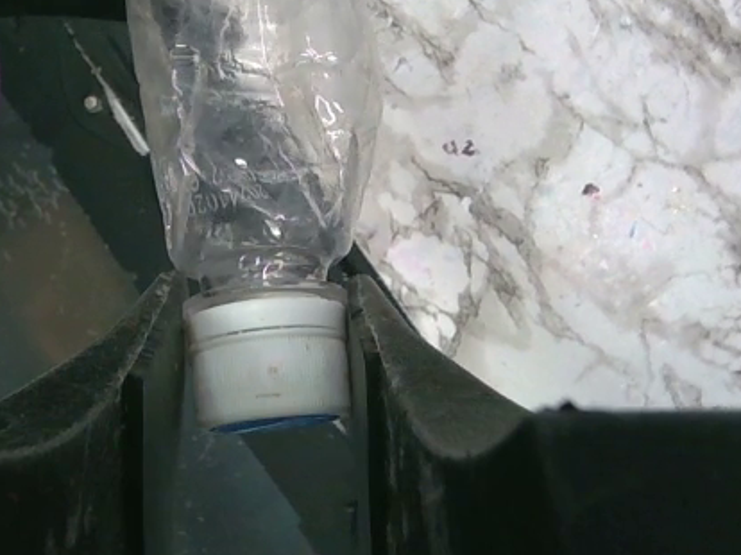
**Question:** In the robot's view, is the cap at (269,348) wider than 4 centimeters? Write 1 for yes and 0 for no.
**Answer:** 0

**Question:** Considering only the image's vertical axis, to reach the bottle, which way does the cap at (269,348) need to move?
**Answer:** up

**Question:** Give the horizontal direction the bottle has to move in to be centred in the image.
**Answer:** right

